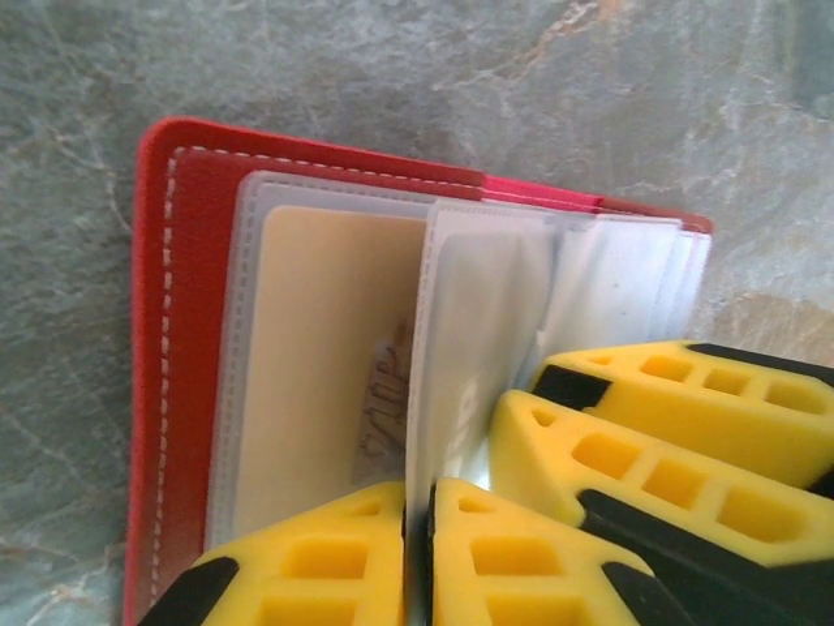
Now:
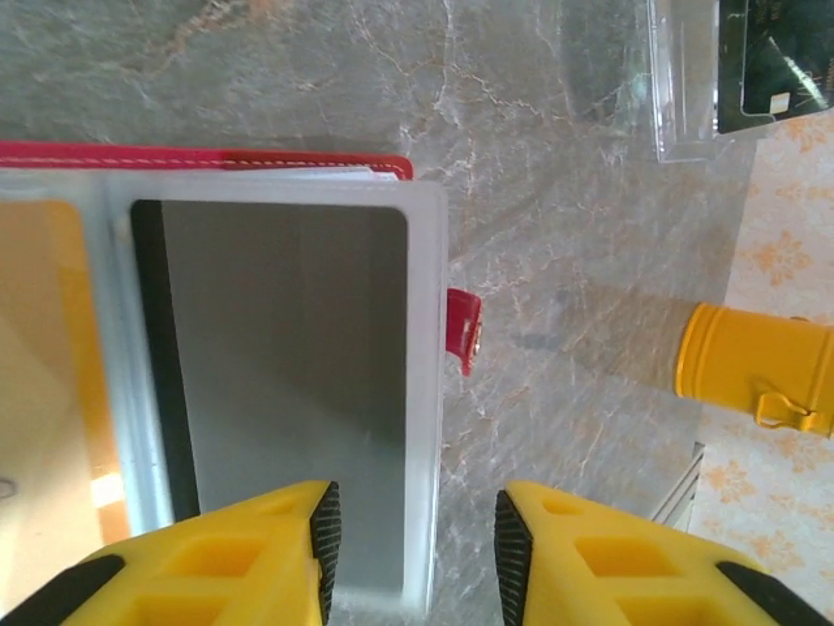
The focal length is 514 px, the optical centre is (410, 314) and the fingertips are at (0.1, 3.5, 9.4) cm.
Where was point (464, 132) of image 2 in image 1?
[738, 138]
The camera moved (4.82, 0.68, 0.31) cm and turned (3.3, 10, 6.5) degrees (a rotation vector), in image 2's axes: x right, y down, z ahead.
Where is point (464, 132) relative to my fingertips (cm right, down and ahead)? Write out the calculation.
Match in image 1: (738, 138)
Lens distortion: small
With the camera's turn undone = (738, 138) rotated by (-3.3, -10, -6.5) degrees = (601, 156)
Shift in x = 601 − 464 = 137 px
Pixels from centre = 601 − 410 = 191 px
Depth = (focal length × move right − pixels from centre × move ahead) / shift = (514 × 4.82 − 191 × 0.31) / 137 = (2477.48 − 59.21) / 137 = 2418.27 / 137 = 17.7 cm
Right of the camera = (x − centre x) × depth / focal length = (464 − 410) × 17.7 / 514 = 1.9 cm
Down from the camera = (y − centre y) × depth / focal length = (132 − 314) × 17.7 / 514 = -6.3 cm
Offset = (right, down, depth) − fingertips = (1.9, -6.3, 17.7) − (0.1, 3.5, 9.4) = (1.8, -9.8, 8.3) cm
Is that point where the fingertips would close? no
